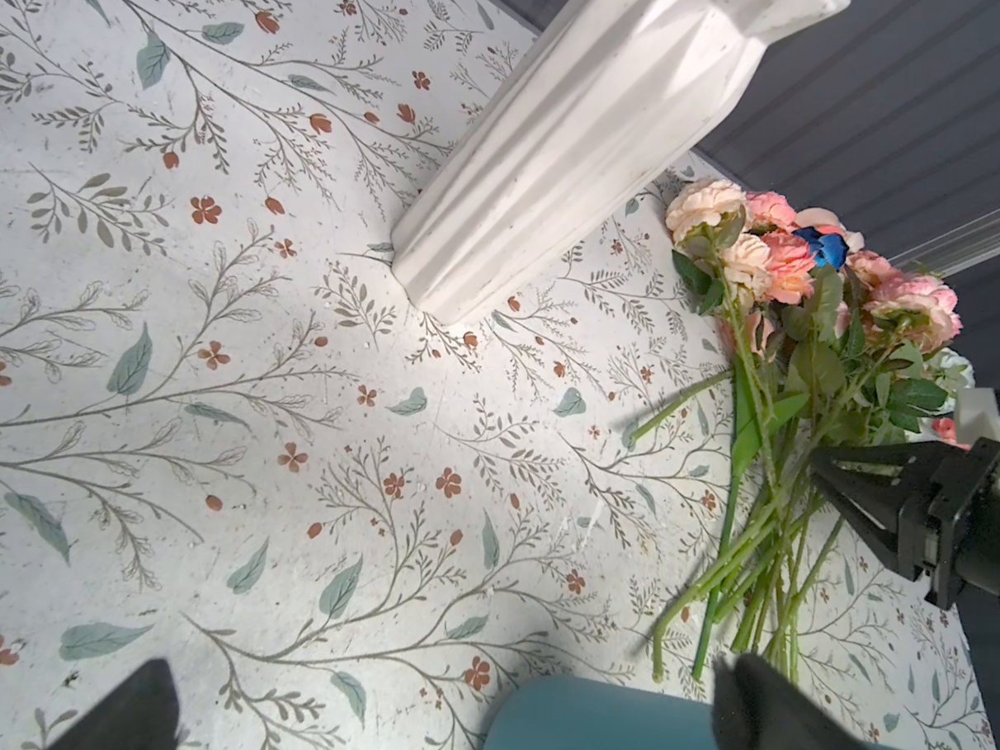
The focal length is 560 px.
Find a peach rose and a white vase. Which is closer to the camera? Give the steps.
Peach rose: at (792, 261), depth ≈ 53.9 cm
White vase: at (633, 76), depth ≈ 21.2 cm
Depths: 21.2 < 53.9
Answer: white vase
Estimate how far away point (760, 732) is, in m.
0.082
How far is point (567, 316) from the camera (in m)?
0.431
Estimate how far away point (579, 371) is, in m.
0.419
